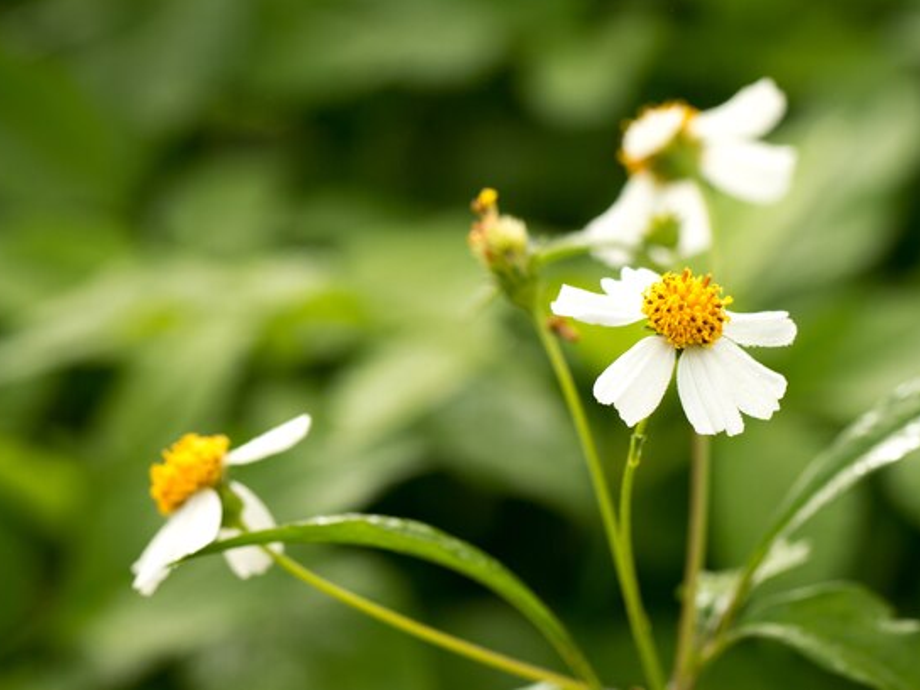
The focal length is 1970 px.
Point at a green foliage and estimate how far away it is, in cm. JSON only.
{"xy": [420, 548], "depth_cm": 22.2}
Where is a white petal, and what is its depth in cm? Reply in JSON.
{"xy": [178, 540], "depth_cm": 23.3}
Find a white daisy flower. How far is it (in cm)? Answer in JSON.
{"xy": [684, 349], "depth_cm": 22.3}
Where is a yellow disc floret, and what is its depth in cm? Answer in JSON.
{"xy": [685, 308], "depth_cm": 22.3}
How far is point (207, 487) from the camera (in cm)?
24.0
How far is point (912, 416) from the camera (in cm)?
23.4
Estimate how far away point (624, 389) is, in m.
0.215
